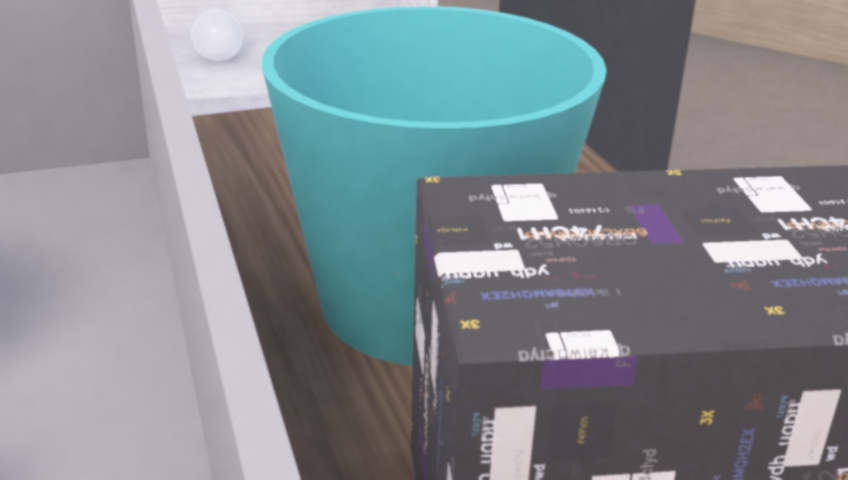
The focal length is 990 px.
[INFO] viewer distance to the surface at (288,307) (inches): 11.5
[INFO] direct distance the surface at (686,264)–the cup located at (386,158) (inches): 3.1
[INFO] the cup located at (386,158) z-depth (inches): 8.9
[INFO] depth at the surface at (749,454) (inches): 6.6
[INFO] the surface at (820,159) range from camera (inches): 97.1
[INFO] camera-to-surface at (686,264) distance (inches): 6.9
